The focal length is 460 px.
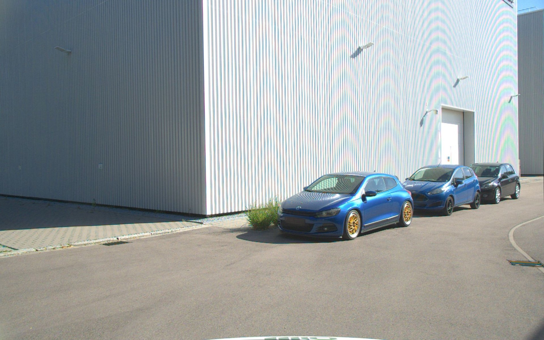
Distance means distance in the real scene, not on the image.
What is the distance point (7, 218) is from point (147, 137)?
5219mm

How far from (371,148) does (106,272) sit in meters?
14.5

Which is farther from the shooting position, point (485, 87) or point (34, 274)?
point (485, 87)

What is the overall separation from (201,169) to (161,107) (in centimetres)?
267

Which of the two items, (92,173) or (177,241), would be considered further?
(92,173)

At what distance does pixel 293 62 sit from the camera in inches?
624

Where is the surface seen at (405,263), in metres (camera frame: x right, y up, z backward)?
(2.13, -1.50, -7.55)

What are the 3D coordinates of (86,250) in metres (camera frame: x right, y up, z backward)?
(-3.70, -1.55, -8.92)

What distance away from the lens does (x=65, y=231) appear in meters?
11.4

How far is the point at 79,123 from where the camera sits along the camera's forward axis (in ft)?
60.0

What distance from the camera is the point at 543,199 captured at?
18819 millimetres

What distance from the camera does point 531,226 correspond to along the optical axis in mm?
11444

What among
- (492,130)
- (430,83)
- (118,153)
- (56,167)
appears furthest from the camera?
(492,130)

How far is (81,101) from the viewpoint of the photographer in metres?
18.2

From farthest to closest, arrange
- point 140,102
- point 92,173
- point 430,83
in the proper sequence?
point 430,83 → point 92,173 → point 140,102

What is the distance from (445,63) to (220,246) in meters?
20.6

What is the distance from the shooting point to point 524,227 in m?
11.4

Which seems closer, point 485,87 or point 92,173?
point 92,173

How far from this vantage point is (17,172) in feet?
76.0

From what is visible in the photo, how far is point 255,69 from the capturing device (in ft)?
47.3

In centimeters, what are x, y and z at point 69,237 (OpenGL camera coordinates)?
(-472, -153, -1044)

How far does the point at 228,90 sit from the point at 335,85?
5489 mm

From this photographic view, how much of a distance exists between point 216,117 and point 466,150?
819 inches
